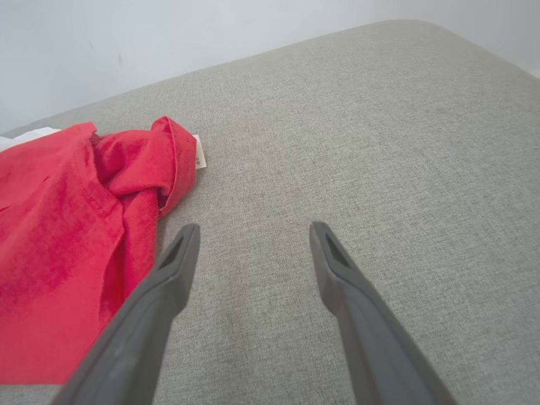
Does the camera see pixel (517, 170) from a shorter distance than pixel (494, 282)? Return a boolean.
false
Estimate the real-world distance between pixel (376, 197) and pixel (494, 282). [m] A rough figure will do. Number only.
0.08
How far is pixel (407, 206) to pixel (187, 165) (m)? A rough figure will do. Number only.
0.15
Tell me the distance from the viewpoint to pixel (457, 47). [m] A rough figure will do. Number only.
0.31
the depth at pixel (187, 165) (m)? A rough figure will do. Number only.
0.20
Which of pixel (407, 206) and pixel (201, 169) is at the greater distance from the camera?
pixel (201, 169)
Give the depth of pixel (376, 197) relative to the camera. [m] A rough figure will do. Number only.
0.19
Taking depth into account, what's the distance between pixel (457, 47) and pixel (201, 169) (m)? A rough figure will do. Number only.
0.31
